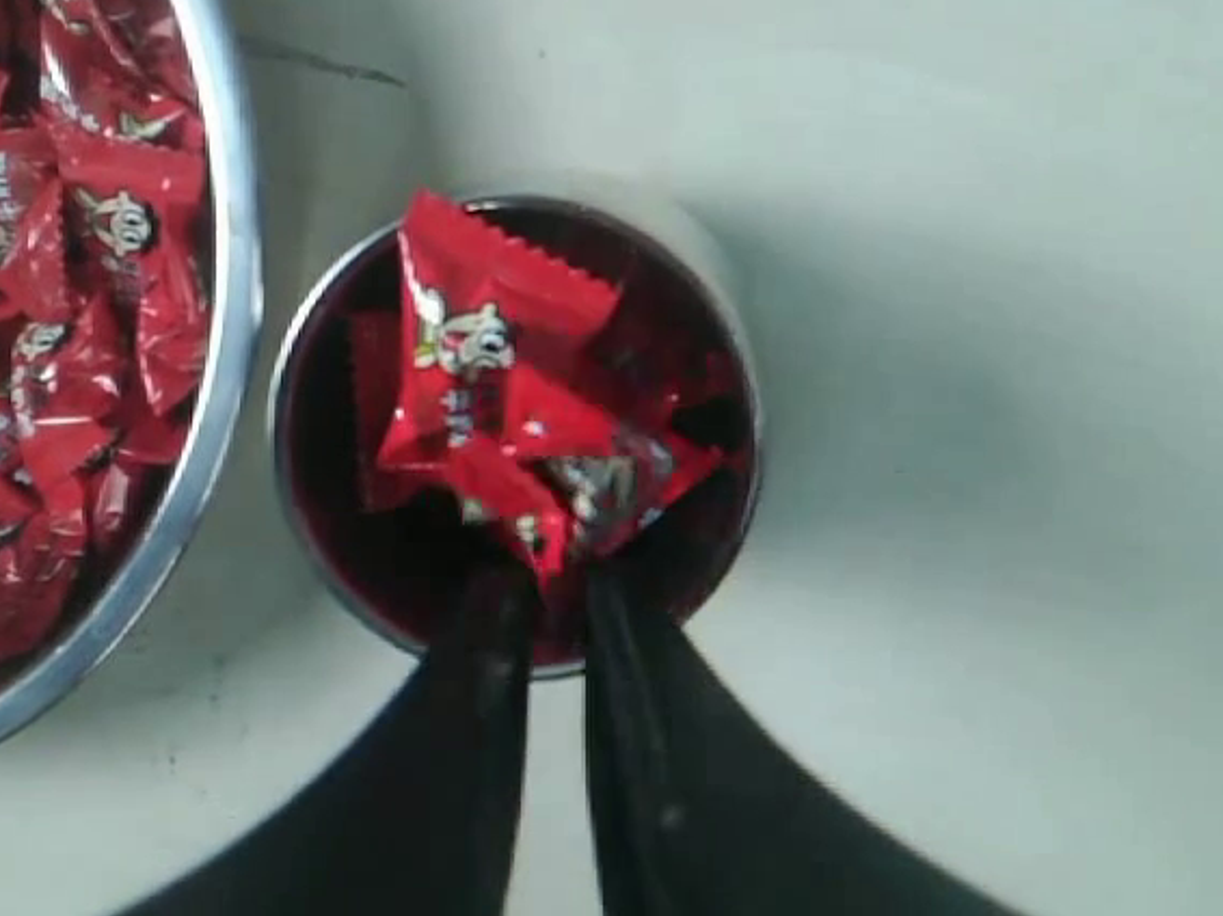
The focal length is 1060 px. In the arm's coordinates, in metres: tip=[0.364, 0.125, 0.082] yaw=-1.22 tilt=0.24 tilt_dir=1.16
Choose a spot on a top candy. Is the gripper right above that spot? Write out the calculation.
Top candy: at (480, 394)
Where the gripper would land: (638, 425)
Gap right in the image ≈ -0.012 m
Gap up in the image ≈ 0.025 m
Image right, in the arm's axes = (cos(yaw), sin(yaw)) = (cos(-1.22), sin(-1.22)) = (0.344, -0.939)
Image up, in the arm's axes = (-sin(yaw), cos(yaw)) = (0.939, 0.344)
Move = gap right · image right + gap up · image up = -0.012 · (0.344, -0.939) + 0.025 · (0.939, 0.344) = (0.019, 0.020) m
Target = tip + move = (0.364, 0.125) + (0.019, 0.020) = (0.383, 0.145) m
Length of the move = √(0.019² + 0.020²) = 0.028 m
Lined up (within 0.02 m)? 0.028 ≥ 0.02, so no
